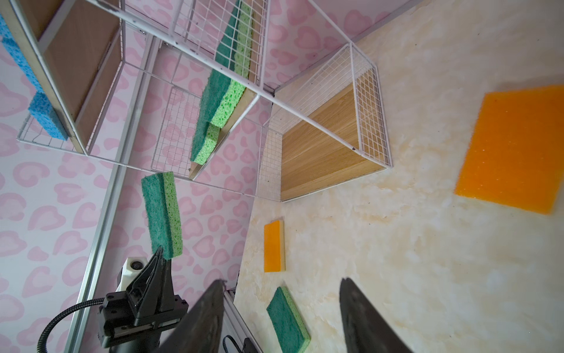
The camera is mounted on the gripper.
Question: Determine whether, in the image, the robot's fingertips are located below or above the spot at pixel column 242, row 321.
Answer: Above.

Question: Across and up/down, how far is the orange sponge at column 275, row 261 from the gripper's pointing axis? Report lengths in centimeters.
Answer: 0.9 centimeters left and 30.9 centimeters down.

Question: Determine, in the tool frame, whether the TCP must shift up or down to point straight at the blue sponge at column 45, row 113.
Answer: Up.

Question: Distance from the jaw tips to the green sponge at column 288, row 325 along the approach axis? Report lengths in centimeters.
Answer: Roughly 17.2 centimeters.

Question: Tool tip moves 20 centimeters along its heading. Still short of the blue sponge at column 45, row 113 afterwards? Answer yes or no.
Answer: No.

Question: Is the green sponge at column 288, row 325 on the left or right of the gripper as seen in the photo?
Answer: Right.

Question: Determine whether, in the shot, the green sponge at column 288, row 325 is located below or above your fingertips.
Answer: Below.

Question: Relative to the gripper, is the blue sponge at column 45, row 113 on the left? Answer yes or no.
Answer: Yes.

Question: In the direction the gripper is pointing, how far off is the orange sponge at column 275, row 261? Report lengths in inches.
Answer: Roughly 11.4 inches.

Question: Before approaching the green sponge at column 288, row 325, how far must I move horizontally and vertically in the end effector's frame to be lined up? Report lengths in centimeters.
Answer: 2.0 centimeters right and 34.8 centimeters down.

